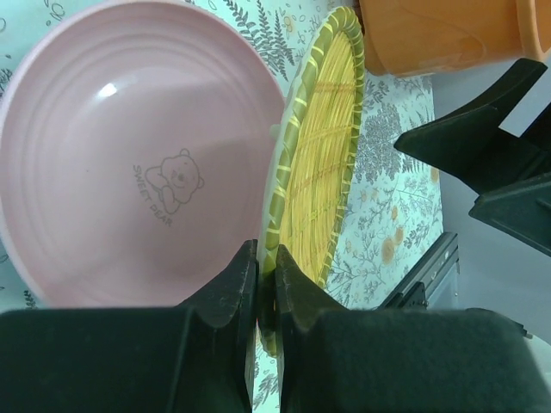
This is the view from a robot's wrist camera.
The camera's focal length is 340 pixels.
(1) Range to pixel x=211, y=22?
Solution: 19.9 centimeters
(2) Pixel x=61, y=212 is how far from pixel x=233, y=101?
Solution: 13.6 centimeters
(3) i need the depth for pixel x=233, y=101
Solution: 24.4 centimeters
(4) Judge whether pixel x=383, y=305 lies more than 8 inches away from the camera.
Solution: Yes
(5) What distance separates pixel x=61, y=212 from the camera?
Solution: 16.7 centimeters
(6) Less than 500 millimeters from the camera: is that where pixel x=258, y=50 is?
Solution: Yes
